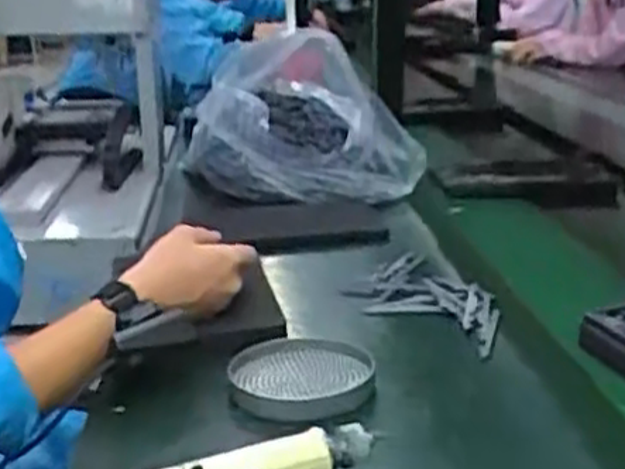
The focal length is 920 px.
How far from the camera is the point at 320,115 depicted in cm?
137.5

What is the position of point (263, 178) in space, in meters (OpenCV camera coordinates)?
(-0.068, -0.076, 1.268)

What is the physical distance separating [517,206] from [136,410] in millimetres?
680

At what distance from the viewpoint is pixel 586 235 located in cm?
117.7

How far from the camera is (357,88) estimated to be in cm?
124.0

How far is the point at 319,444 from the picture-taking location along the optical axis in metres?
0.576

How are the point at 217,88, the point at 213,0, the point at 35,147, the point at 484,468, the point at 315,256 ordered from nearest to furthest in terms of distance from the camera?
1. the point at 484,468
2. the point at 315,256
3. the point at 217,88
4. the point at 35,147
5. the point at 213,0

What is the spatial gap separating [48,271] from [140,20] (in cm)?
55.5

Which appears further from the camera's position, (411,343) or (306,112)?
(306,112)

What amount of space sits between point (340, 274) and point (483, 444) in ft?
1.194

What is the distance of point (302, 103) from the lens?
1.403m

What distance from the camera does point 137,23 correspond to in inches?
60.26

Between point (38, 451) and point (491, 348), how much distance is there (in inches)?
15.80

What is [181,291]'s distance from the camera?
808 millimetres

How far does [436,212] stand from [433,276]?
316 millimetres

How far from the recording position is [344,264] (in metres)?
1.033

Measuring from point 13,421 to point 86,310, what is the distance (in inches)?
4.89

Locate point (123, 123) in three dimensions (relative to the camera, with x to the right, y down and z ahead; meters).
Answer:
(-0.352, -0.206, 1.717)

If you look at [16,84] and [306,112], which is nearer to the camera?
[306,112]

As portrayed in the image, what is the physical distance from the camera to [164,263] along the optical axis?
804 mm

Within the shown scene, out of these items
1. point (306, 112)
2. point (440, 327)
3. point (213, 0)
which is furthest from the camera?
point (213, 0)

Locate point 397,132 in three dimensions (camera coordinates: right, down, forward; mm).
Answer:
(116, -140, 1270)

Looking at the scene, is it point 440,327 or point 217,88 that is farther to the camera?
point 217,88
